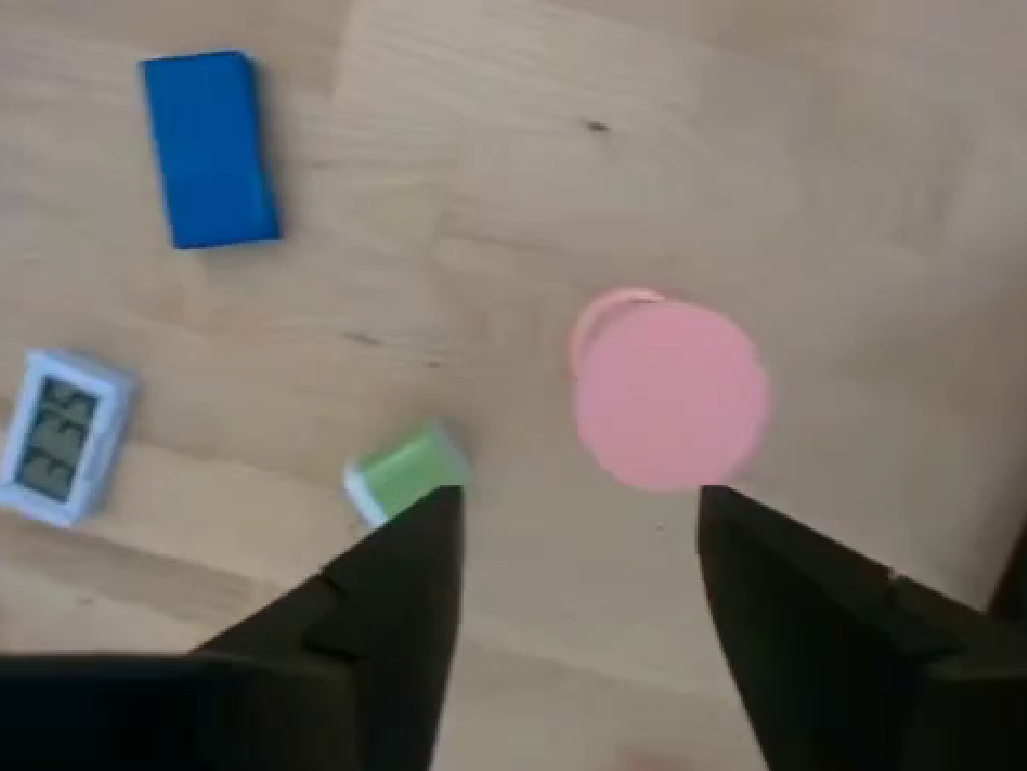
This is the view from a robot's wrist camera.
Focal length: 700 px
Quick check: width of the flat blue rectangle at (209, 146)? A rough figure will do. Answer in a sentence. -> Side to side, the width of the flat blue rectangle at (209, 146) is about 3 cm.
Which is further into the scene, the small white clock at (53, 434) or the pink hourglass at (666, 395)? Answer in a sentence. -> Comparing how far the small white clock at (53, 434) and the pink hourglass at (666, 395) are from the camera, the farther is the small white clock.
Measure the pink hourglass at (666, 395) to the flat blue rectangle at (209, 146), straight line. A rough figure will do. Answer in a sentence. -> The real-world distance between the pink hourglass at (666, 395) and the flat blue rectangle at (209, 146) is approximately 16 cm.
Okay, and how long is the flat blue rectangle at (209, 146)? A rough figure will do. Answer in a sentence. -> The physical length of the flat blue rectangle at (209, 146) comes to roughly 6 cm.
